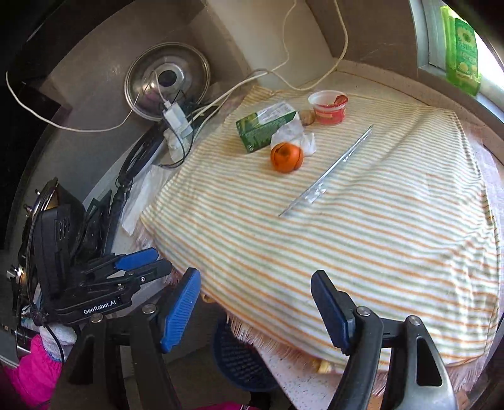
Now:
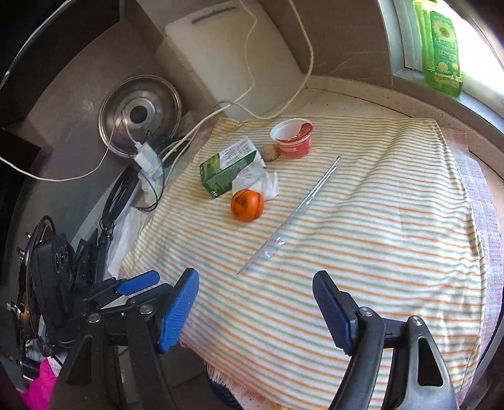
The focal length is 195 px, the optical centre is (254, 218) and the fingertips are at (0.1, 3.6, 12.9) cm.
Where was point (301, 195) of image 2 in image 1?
[337, 154]
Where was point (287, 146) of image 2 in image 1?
[324, 111]
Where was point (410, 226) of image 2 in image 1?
[436, 189]
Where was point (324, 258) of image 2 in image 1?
[364, 205]
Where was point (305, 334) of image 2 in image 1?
[350, 276]
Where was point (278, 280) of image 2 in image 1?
[321, 223]
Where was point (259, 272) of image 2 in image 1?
[300, 217]
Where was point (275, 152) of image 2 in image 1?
[311, 117]
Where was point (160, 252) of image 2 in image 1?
[187, 202]
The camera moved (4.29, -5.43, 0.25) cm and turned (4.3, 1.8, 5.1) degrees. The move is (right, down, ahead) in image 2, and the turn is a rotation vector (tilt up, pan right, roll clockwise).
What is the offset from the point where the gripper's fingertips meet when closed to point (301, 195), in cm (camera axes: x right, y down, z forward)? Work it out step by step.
In image 1: (337, 154)
Lens distortion: too large to triangulate
Estimated depth: about 27.4 cm
Right of the camera: about 6.9 cm
Down from the camera: about -3.3 cm
Offset = (right, down, depth) - fingertips = (6.9, -3.3, 27.4) - (0.1, 3.6, 12.9) = (6.8, -6.9, 14.5) cm
Between the fingers? no
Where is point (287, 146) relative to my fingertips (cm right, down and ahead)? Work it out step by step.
In image 1: (324, 111)
Lens distortion: too large to triangulate
Estimated depth: about 29.6 cm
Right of the camera: about 5.3 cm
Down from the camera: about -11.7 cm
Offset = (right, down, depth) - fingertips = (5.3, -11.7, 29.6) - (0.1, 3.6, 12.9) = (5.2, -15.3, 16.7) cm
Between the fingers? no
